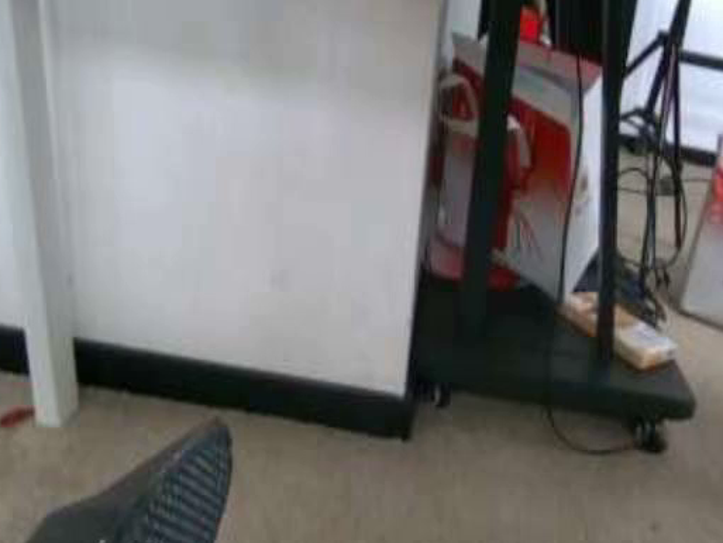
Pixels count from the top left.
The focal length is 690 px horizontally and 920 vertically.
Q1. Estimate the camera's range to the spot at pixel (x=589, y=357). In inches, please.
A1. 38.9 in

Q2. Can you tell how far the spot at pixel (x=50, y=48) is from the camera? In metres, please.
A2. 0.842 m

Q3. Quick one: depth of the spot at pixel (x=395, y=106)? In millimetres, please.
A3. 812 mm

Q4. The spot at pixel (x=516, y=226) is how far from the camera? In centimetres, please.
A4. 107.0 cm

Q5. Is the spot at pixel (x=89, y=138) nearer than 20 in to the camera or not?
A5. no

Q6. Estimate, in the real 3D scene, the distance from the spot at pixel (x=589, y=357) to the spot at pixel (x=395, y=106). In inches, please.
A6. 16.5 in

